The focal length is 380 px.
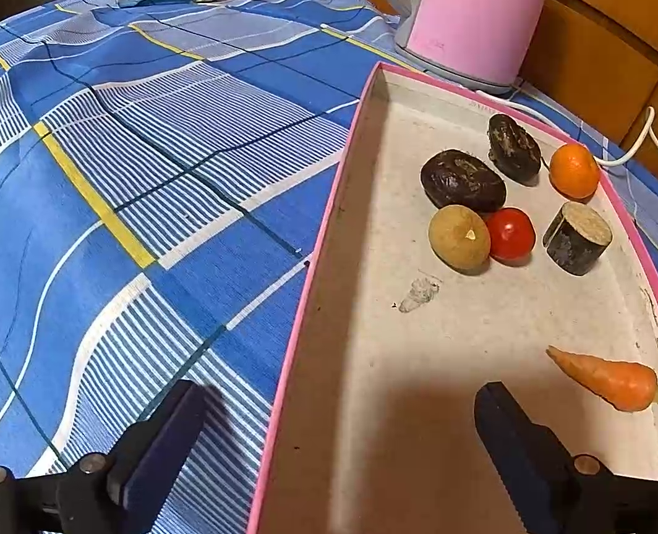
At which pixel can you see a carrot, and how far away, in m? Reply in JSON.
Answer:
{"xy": [611, 377], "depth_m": 0.124}

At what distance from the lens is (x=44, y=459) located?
0.393 ft

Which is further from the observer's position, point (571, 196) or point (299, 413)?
point (571, 196)

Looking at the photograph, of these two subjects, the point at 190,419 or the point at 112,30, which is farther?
the point at 112,30

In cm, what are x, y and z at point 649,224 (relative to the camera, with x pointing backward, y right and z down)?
(-27.2, 31.1, -4.4)

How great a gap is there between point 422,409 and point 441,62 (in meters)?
0.335

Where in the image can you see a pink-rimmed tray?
(336, 225)

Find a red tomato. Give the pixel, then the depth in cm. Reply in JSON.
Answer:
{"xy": [510, 234], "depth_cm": 16.1}

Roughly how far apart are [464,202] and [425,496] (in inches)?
5.24

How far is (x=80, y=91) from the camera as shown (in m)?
0.207

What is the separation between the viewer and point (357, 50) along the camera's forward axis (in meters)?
0.343

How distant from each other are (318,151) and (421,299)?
107 millimetres

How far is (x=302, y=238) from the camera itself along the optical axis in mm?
158

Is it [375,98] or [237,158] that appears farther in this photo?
[375,98]

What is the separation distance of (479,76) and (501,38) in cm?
4.9

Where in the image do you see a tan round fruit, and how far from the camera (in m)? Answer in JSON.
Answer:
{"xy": [459, 238], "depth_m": 0.150}

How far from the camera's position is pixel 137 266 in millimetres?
135

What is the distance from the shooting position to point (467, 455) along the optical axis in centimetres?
11.0

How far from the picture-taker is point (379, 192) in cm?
18.9

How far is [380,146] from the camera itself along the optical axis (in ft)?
0.716

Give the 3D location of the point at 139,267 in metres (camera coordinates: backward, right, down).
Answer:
(-0.135, -0.074, 0.000)

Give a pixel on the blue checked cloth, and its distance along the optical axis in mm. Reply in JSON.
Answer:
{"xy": [125, 169], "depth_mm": 167}
